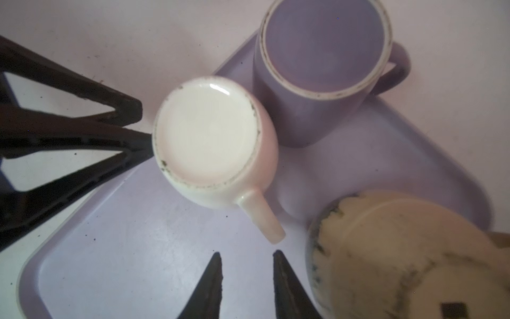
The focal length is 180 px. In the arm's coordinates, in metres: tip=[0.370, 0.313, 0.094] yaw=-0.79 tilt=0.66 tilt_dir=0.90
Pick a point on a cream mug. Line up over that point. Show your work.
Cream mug: pixel (215, 143)
Where the gripper would land: (250, 231)
Gap right in the picture ≈ -0.010 m
Gap up in the picture ≈ 0.054 m
Picture right, in the arm's axes = (cos(yaw), sin(yaw)) = (cos(-0.79), sin(-0.79)) = (0.704, -0.710)
Picture up, in the arm's axes = (-sin(yaw), cos(yaw)) = (0.710, 0.704)
Move = gap right × picture right + gap up × picture up = -0.010 × (0.704, -0.710) + 0.054 × (0.710, 0.704) = (0.031, 0.045) m
New position = tip + move = (0.370, 0.313) + (0.031, 0.045) = (0.401, 0.358) m
Length of the move = √(0.031² + 0.045²) = 0.055 m
Already lined up (within 0.02 m)? 0.055 ≥ 0.02, so no
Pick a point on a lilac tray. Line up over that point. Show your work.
Lilac tray: pixel (121, 264)
Where the gripper would land: (250, 231)
Gap right in the picture ≈ -0.131 m
Gap up in the picture ≈ -0.032 m
Picture right, in the arm's axes = (cos(yaw), sin(yaw)) = (cos(-0.79), sin(-0.79)) = (0.704, -0.710)
Picture up, in the arm's axes = (-sin(yaw), cos(yaw)) = (0.710, 0.704)
Move = gap right × picture right + gap up × picture up = -0.131 × (0.704, -0.710) + (-0.032) × (0.710, 0.704) = (-0.115, 0.070) m
New position = tip + move = (0.370, 0.313) + (-0.115, 0.070) = (0.255, 0.383) m
Length of the move = √((-0.115)² + 0.070²) = 0.135 m
Already lined up (within 0.02 m)? 0.135 ≥ 0.02, so no
